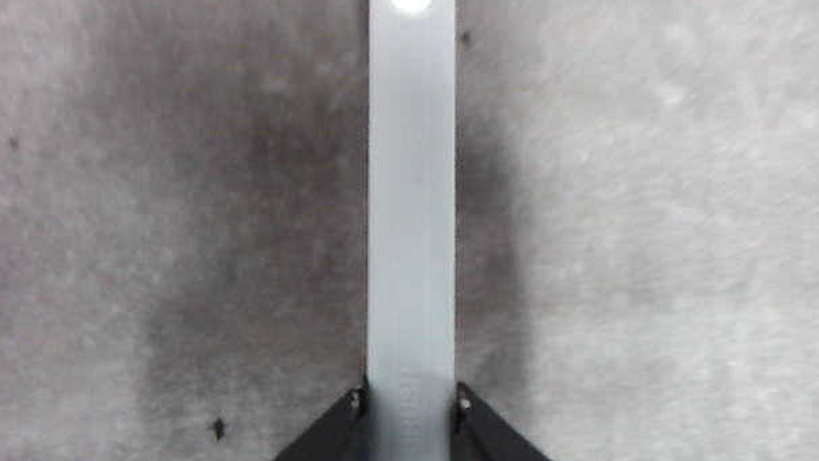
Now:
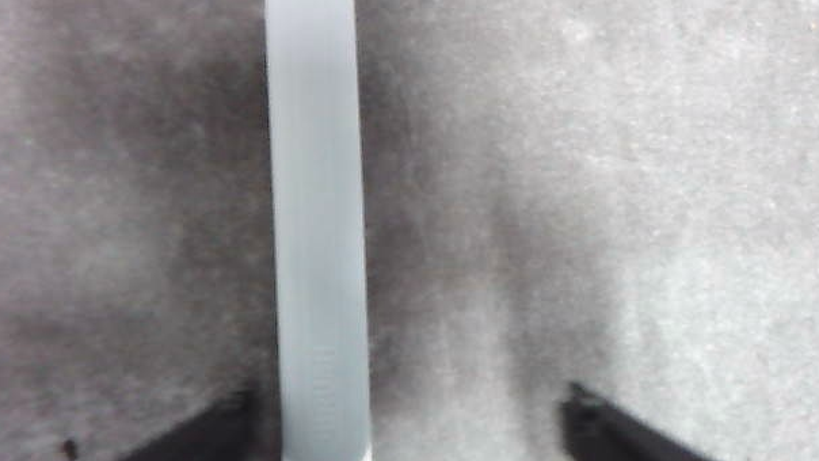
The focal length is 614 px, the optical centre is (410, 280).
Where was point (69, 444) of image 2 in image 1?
[219, 423]
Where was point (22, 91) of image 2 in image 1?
[201, 115]
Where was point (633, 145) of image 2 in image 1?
[714, 199]
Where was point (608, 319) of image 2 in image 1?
[683, 355]
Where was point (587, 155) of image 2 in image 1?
[672, 205]
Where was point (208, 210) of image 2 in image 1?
[346, 230]
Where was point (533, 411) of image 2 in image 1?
[612, 434]
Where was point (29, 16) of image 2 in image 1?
[210, 51]
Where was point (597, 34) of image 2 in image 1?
[688, 97]
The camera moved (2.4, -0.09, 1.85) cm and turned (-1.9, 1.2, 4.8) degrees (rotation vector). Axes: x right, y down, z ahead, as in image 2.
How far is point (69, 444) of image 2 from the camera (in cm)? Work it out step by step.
In image 1: (219, 423)
Lens distortion: small
Without the rotation = (219, 423) rotated by (1.9, -1.2, -4.8) degrees = (218, 419)
Shift in x = 218 - 69 = 149 px
Pixels from centre = 218 - 410 = -192 px
Depth = (focal length * move right - pixels from centre * move ahead) / shift = (614 * 2.4 - (-192) * 1.85) / 149 = (1473.6 - (-355.2)) / 149 = 1828.8 / 149 = 12.3 cm
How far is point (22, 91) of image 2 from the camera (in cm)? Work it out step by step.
In image 1: (201, 115)
Lens distortion: small
Without the rotation = (201, 115) rotated by (1.9, -1.2, -4.8) degrees = (170, 111)
Shift in x = 170 - 22 = 148 px
Pixels from centre = 170 - 410 = -240 px
Depth = (focal length * move right - pixels from centre * move ahead) / shift = (614 * 2.4 - (-240) * 1.85) / 148 = (1473.6 - (-444)) / 148 = 1917.6 / 148 = 13.0 cm
